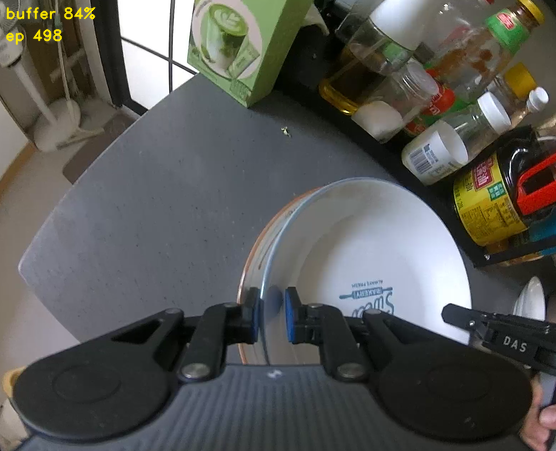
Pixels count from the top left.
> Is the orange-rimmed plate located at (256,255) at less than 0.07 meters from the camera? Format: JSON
{"estimate": false}
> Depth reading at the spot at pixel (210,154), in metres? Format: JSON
{"estimate_m": 0.218}
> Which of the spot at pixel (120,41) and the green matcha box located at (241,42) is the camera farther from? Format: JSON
{"estimate": "spot at pixel (120,41)"}
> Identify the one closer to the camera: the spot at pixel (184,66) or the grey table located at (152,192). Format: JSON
{"estimate": "grey table located at (152,192)"}
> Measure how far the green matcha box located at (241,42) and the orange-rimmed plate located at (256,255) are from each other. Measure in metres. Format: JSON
{"estimate_m": 0.170}
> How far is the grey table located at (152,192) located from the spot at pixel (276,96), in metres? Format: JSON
{"estimate_m": 0.161}
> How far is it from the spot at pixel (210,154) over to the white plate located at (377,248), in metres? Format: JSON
{"estimate_m": 0.162}
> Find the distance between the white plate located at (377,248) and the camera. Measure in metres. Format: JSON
{"estimate_m": 0.210}
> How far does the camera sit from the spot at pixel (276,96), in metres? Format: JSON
{"estimate_m": 0.258}
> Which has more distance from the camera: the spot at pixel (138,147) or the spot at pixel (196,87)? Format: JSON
{"estimate": "spot at pixel (196,87)"}
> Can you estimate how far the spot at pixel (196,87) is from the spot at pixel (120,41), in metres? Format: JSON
{"estimate_m": 0.774}
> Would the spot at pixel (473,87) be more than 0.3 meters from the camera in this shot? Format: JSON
{"estimate": false}
